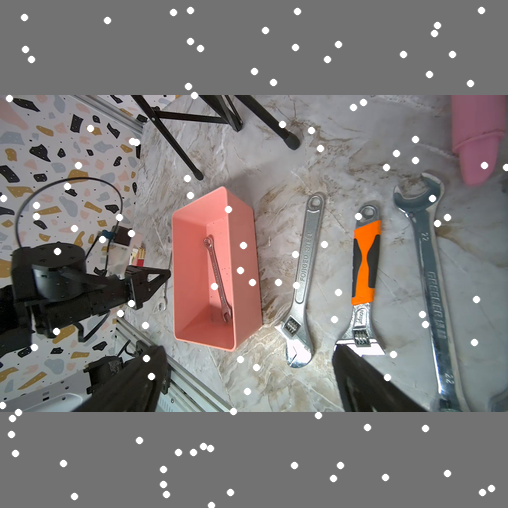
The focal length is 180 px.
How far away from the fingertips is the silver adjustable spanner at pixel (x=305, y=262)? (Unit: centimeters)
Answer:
20.2
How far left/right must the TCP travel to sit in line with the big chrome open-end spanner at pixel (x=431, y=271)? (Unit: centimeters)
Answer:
right by 19.7
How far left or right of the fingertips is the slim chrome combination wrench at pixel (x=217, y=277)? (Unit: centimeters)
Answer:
left by 7.4
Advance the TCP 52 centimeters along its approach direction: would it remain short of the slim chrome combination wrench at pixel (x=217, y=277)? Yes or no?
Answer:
no
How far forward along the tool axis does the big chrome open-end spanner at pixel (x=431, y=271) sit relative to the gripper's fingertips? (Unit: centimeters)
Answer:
10.5
